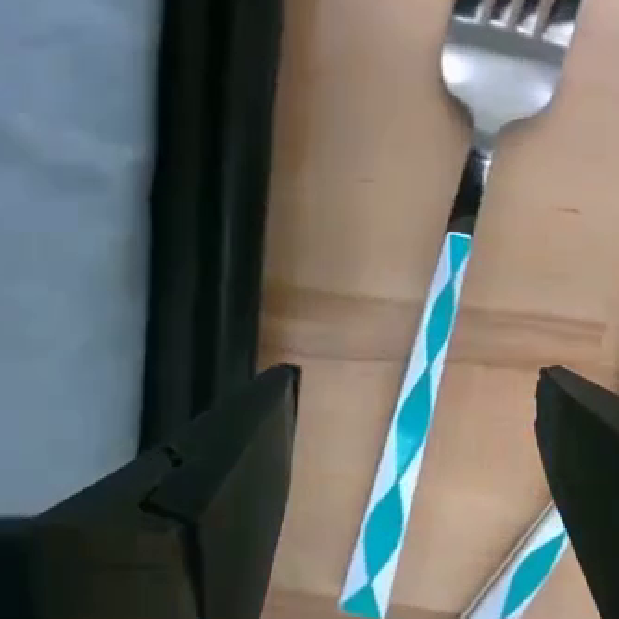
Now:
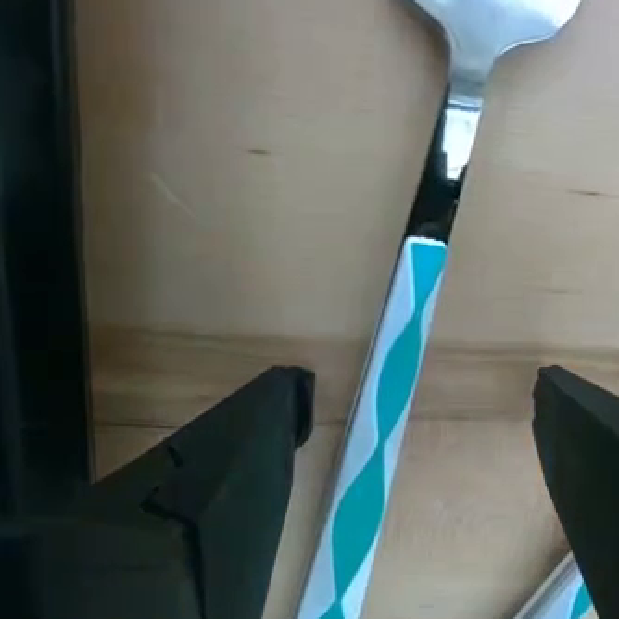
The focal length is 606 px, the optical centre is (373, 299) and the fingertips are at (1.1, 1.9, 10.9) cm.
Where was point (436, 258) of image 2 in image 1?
[464, 246]
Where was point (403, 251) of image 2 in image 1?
[444, 241]
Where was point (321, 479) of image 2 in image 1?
[390, 398]
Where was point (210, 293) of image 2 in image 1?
[330, 263]
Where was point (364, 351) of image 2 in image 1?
[421, 309]
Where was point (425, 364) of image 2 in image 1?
[457, 321]
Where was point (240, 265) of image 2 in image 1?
[349, 249]
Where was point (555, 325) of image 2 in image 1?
[553, 300]
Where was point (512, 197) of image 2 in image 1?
[518, 211]
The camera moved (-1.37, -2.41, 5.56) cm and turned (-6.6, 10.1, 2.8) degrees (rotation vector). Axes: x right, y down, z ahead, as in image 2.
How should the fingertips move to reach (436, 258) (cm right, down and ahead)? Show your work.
In image 1: (464, 246)
Lens distortion: small
Without the rotation = (464, 246) rotated by (6.6, -10.1, -2.8) degrees = (353, 174)
Shift in y = 174 - 258 = -84 px
Pixels from centre = 174 - 299 = -125 px
Depth = (focal length × move down - pixels from centre × move ahead) / shift = (606 × (-2.41) - (-125) × 5.56) / (-84) = (-1460.46 - (-695)) / (-84) = -765.46 / (-84) = 9.1 cm
Right of the camera = (x - centre x) × depth / focal length = (436 - 373) × 9.1 / 606 = 0.9 cm
Down from the camera = (y - centre y) × depth / focal length = (258 - 299) × 9.1 / 606 = -0.6 cm
From the fingertips = (right, down, depth) - fingertips = (0.9, -0.6, 9.1) - (1.1, 1.9, 10.9) = (-0.2, -2.5, -1.8) cm
Between the fingers? no
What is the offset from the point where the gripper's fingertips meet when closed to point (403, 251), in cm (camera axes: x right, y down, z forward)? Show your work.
In image 1: (444, 241)
Lens distortion: small
Without the rotation = (444, 241) rotated by (6.6, -10.1, -2.8) degrees = (332, 169)
Shift in y = 169 - 251 = -82 px
Pixels from centre = 169 - 299 = -130 px
Depth = (focal length × move down - pixels from centre × move ahead) / shift = (606 × (-2.41) - (-130) × 5.56) / (-82) = (-1460.46 - (-722.8)) / (-82) = -737.66 / (-82) = 9.0 cm
Right of the camera = (x - centre x) × depth / focal length = (403 - 373) × 9.0 / 606 = 0.4 cm
Down from the camera = (y - centre y) × depth / focal length = (251 - 299) × 9.0 / 606 = -0.7 cm
From the fingertips = (right, down, depth) - fingertips = (0.4, -0.7, 9.0) - (1.1, 1.9, 10.9) = (-0.7, -2.6, -1.9) cm
Between the fingers? no
